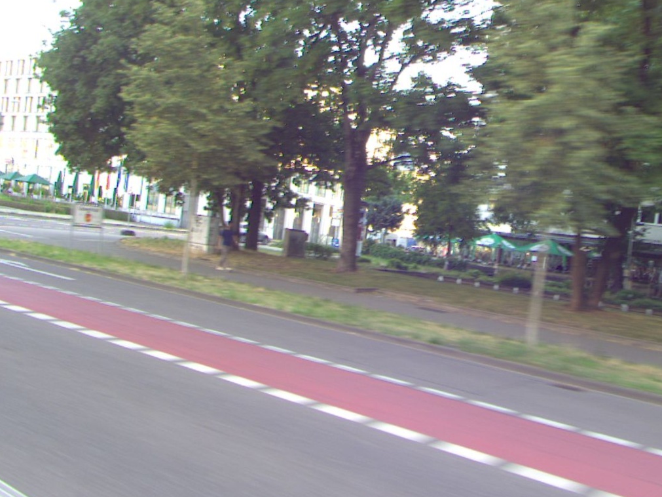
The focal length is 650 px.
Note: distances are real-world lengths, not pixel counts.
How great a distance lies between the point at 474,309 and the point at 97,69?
14979 mm

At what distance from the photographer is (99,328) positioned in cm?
954

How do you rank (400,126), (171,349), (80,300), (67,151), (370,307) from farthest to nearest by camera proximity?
1. (67,151)
2. (370,307)
3. (400,126)
4. (80,300)
5. (171,349)

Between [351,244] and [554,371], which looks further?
[351,244]

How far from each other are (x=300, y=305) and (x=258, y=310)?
1.18m

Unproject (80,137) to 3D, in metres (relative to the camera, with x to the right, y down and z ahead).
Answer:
(-9.14, -3.94, 25.45)

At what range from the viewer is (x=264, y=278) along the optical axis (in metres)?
21.7

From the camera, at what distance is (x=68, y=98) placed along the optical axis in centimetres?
2554

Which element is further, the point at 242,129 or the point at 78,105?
the point at 78,105

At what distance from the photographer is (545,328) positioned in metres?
15.8

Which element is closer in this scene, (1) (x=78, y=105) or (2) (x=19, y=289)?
(2) (x=19, y=289)

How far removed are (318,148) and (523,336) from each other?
14.5 m

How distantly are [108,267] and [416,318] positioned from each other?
382 inches

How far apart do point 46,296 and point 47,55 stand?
49.2 ft

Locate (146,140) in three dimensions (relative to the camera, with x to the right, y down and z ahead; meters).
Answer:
(-4.48, -2.55, 16.76)

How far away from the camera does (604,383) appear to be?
946cm

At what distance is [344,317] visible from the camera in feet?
46.7

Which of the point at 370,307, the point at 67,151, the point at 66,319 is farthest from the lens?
the point at 67,151

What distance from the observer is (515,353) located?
11.2m

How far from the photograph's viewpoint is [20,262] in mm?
19120

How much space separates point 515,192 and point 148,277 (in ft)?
33.7

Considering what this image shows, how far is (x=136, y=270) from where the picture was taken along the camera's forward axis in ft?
63.9

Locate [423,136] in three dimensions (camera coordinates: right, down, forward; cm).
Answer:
(223, -257, 1538)
